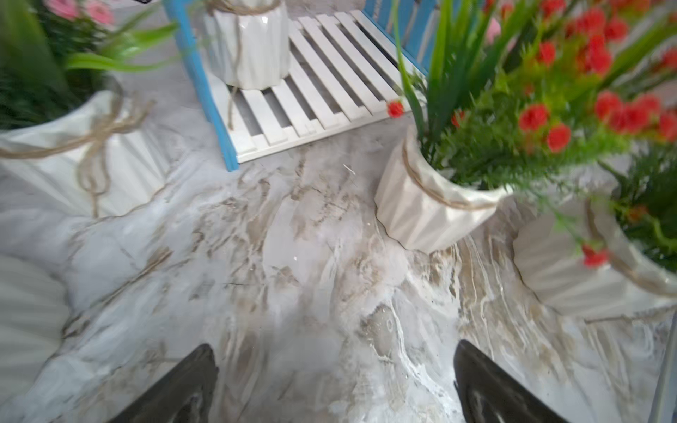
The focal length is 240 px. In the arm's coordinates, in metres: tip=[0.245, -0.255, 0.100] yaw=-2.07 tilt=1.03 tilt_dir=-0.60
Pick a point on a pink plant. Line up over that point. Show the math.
Pink plant: at (67, 12)
Going straight down, the gripper lands at: (317, 362)
Error right in the picture: about -0.129 m
Error up in the picture: about 0.127 m
Picture right, in the arm's axes = (cos(yaw), sin(yaw)) = (cos(-2.07), sin(-2.07)) = (-0.479, -0.878)
Picture up, in the arm's axes = (-sin(yaw), cos(yaw)) = (0.878, -0.479)
Move = error right * picture right + error up * picture up = -0.129 * (-0.479, -0.878) + 0.127 * (0.878, -0.479) = (0.173, 0.052) m
Target = tip + move = (0.245, -0.255) + (0.173, 0.052) = (0.418, -0.203) m
Length of the move = sqrt(0.173^2 + 0.052^2) = 0.181 m
Already lined up (within 0.02 m)? 0.181 >= 0.02, so no
